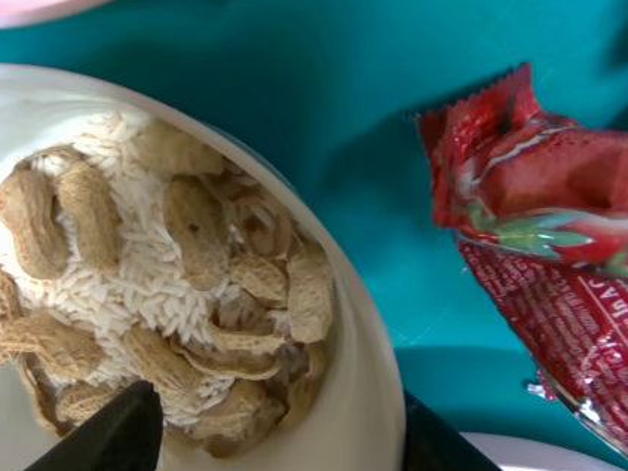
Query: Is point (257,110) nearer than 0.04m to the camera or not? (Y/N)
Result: N
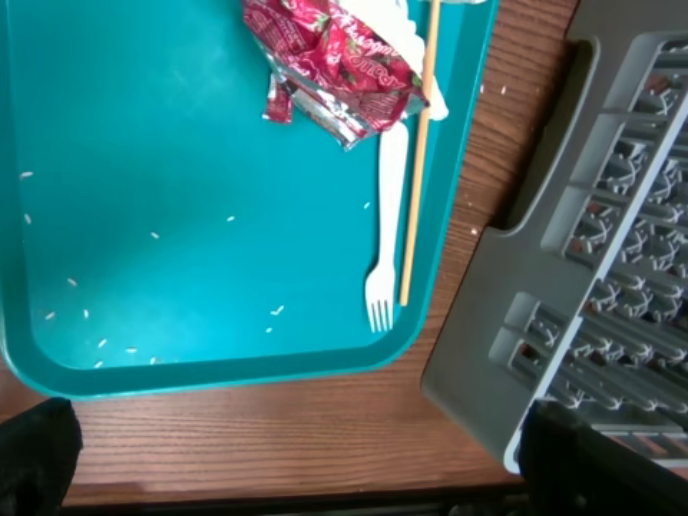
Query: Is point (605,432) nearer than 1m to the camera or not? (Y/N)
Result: Y
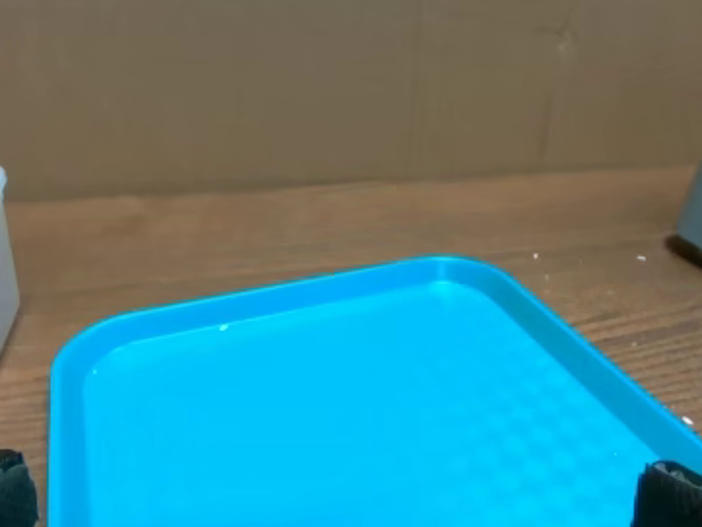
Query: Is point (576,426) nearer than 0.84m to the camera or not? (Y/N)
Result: Y
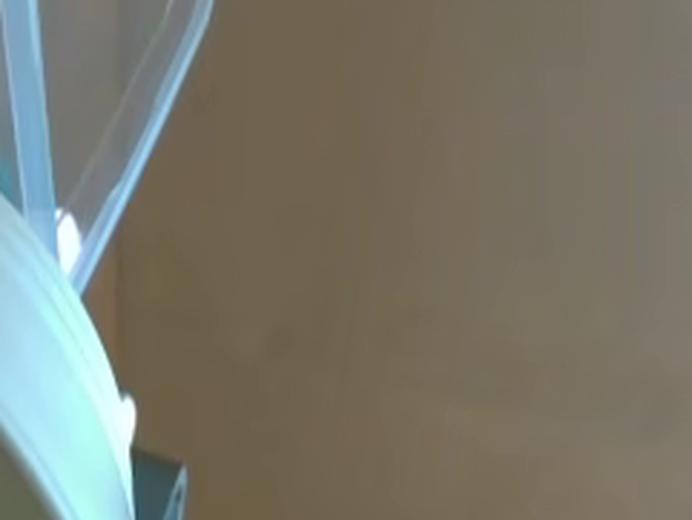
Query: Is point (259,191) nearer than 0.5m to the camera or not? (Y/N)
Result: N
